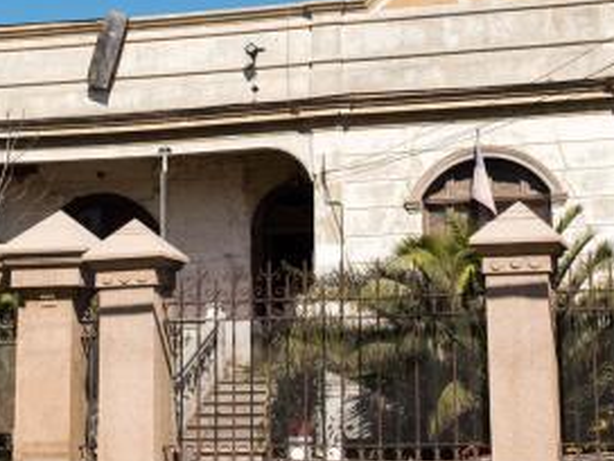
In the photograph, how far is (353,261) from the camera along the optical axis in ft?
71.8

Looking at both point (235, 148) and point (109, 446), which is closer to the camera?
point (109, 446)

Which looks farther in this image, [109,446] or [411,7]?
[411,7]

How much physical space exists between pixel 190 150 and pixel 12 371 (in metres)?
10.3

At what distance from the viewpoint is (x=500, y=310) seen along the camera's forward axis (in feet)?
35.4

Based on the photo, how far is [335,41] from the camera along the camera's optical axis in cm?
2299

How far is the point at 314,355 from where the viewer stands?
11.6 meters

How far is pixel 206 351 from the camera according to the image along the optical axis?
1249 cm

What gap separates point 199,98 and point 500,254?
1333cm

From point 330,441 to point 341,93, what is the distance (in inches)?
457

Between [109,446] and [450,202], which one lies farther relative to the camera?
[450,202]

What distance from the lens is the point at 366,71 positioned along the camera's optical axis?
22.7 m

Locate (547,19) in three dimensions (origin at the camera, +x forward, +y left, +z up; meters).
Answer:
(22.00, -3.65, 3.20)

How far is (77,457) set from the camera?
12715mm

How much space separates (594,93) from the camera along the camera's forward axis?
21.2 m

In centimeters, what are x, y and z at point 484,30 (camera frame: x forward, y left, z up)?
(2227, -272, 307)

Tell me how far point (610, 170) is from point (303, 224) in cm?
604

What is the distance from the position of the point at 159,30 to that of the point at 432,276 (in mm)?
10733

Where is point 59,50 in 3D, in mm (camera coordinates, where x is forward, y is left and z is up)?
(24178, 4119, 2992)

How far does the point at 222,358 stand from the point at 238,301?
2643 millimetres

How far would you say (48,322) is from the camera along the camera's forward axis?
42.0 ft
